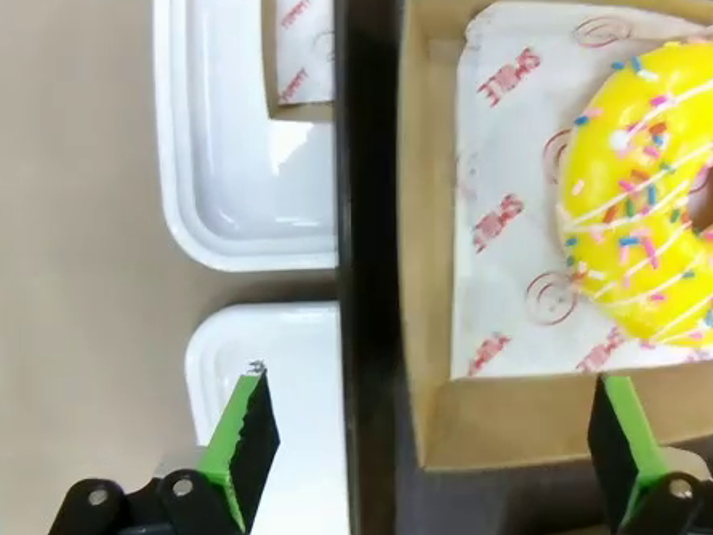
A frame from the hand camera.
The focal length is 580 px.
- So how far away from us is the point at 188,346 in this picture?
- 37.5 centimetres or so.
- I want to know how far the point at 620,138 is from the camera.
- The camera is 13.8 centimetres from the point at 620,138.
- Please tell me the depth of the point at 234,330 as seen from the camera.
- Roughly 37.7 centimetres from the viewpoint.
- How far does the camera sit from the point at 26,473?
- Roughly 43.1 centimetres.
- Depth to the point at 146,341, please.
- Close to 39.9 centimetres.
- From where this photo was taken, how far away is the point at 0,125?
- It's 35.0 centimetres away.
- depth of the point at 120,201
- That's 37.0 centimetres.
